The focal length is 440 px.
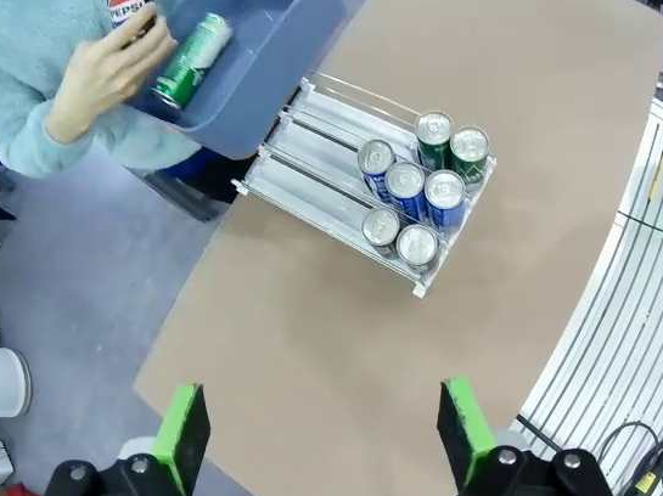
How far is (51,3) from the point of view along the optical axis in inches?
16.88

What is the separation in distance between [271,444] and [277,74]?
0.56 m

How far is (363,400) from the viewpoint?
0.66 m

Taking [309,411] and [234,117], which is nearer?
[234,117]

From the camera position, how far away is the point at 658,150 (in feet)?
2.35

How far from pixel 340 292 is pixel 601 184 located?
469mm

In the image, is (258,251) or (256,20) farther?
(258,251)

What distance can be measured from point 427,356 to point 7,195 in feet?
9.23

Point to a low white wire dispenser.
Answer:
(304, 141)

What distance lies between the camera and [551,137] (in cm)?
65.3

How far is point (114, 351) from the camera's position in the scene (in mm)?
1800

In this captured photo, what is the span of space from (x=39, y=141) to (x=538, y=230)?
72.4 cm

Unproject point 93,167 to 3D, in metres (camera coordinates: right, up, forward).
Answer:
(-1.275, 0.438, 2.086)

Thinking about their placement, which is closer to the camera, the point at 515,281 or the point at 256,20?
the point at 256,20

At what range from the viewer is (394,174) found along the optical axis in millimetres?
563

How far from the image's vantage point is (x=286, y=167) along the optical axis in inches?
30.08

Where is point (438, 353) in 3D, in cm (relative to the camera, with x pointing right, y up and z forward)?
(16.3, -15.9, 64.0)

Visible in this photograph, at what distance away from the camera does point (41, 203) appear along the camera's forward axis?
2150 mm
